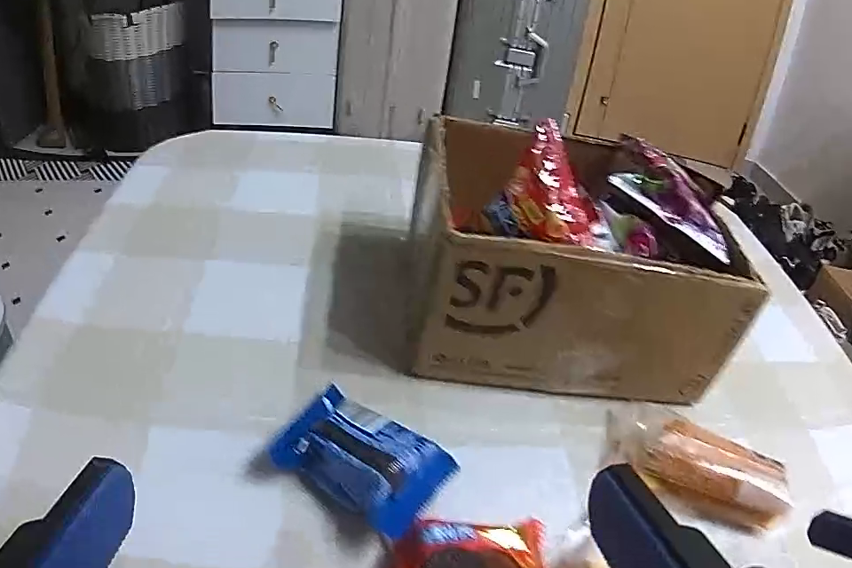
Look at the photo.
**the depth at the blue cookie pack at (348, 452)? Reply in plain English.**
Along the camera's viewing axis, the blue cookie pack at (348, 452) is 27.3 centimetres out.

**The blue cookie pack at (348, 452): how long? Reply in plain English.**
The length of the blue cookie pack at (348, 452) is about 8.3 centimetres.

**Can you tell how far the cardboard SF box at (500, 311) is from the camera? Reply in plain English.**
In camera coordinates, the cardboard SF box at (500, 311) has a depth of 31.6 centimetres.

**How distant is the cardboard SF box at (500, 311) from the blue cookie pack at (348, 452)? Reply in plain English.**
A straight line from the blue cookie pack at (348, 452) to the cardboard SF box at (500, 311) would be 12.2 centimetres long.

